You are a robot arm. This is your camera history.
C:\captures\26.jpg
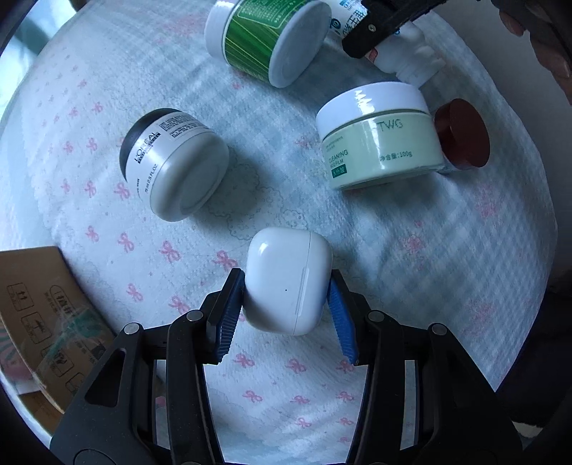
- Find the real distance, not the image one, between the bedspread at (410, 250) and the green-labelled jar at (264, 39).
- 15.7 centimeters
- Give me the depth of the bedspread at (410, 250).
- 13.5 centimeters
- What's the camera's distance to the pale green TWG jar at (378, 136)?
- 8.6 centimeters
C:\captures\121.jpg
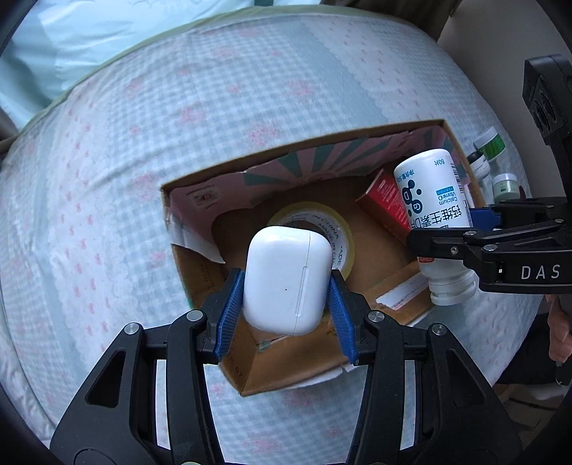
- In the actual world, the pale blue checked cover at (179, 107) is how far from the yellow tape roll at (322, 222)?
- 26.4 centimeters
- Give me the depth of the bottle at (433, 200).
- 11.6 centimeters
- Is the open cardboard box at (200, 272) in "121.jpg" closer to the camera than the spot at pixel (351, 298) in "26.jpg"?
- No
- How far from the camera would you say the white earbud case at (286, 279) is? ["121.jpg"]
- 9.8 centimeters
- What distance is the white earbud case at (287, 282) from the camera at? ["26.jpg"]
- 10.1 centimeters
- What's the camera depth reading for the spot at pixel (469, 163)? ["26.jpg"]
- 11.0 centimeters
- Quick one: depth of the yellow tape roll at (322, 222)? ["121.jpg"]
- 22.3 centimeters
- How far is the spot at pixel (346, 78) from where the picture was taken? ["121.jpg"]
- 31.3 centimeters
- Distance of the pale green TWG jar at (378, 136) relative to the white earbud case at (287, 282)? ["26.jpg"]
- 7.9 centimeters
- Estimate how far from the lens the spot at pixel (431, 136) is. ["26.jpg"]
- 7.9 centimeters
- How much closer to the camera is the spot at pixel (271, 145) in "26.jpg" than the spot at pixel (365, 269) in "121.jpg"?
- 12.0 centimeters
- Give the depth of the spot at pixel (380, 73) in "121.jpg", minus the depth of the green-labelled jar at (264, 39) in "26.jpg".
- 24.5 centimeters
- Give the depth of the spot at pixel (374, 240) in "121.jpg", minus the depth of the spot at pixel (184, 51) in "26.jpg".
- 13.4 centimeters
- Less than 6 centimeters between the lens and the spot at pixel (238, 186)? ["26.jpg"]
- No
